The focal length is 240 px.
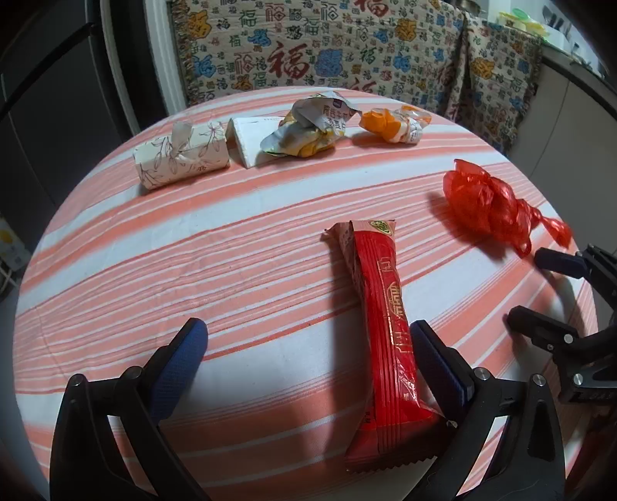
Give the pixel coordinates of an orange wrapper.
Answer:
[393,123]

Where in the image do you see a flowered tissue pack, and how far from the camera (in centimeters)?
[179, 158], 14.9 centimeters

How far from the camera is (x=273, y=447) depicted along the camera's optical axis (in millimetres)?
75

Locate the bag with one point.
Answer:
(482, 200)

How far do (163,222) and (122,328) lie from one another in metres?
0.080

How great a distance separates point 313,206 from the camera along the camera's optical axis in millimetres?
154

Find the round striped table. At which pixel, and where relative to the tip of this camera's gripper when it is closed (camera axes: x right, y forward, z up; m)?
(154, 270), offset (-0.093, -0.006, 0.026)

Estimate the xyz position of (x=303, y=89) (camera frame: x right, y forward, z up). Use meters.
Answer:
(-0.007, 0.319, 0.270)

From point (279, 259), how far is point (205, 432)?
9.8 cm

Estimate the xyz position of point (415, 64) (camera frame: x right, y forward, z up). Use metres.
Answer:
(0.361, 0.541, 0.642)

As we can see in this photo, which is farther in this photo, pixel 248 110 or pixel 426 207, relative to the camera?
pixel 248 110

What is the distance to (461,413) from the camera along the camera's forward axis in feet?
0.171

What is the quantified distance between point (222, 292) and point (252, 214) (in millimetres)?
56

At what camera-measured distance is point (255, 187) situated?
16.6cm

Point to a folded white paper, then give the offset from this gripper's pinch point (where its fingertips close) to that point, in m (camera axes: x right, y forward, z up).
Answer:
[251,143], offset (-0.045, 0.044, 0.126)

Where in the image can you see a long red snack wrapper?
(382, 316)

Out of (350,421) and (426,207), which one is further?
(426,207)

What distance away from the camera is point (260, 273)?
124 millimetres

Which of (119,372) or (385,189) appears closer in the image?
(119,372)

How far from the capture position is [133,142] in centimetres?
23.9

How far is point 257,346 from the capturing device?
0.103m

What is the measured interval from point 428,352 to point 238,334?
0.280 ft

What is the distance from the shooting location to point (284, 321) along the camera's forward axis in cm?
11.0
